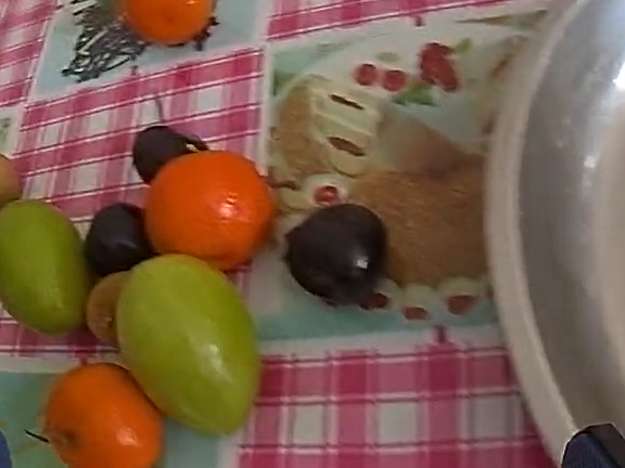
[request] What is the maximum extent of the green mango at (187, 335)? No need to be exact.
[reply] Around 5cm long.
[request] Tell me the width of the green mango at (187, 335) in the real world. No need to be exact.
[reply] Around 4cm, I'd say.
